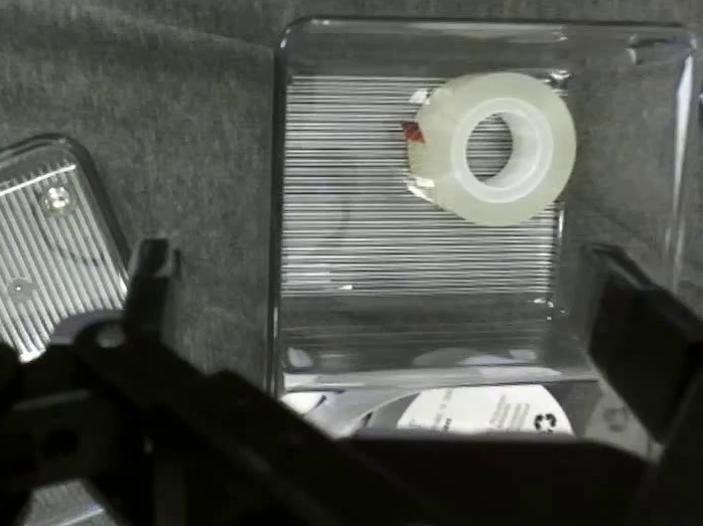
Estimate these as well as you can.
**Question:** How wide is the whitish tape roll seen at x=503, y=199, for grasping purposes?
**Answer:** 0.058 m

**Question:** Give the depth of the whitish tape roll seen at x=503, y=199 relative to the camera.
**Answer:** 0.265 m

